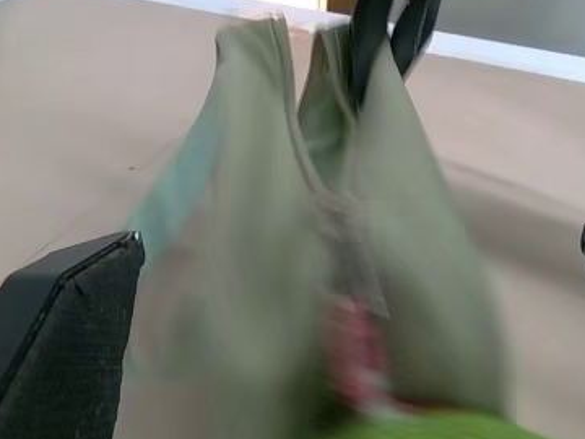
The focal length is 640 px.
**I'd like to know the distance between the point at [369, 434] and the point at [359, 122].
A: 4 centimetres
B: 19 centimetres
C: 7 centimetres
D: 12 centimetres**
D: 12 centimetres

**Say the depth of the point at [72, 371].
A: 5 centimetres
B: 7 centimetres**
B: 7 centimetres

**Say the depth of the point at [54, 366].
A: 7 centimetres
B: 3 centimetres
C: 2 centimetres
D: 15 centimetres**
A: 7 centimetres

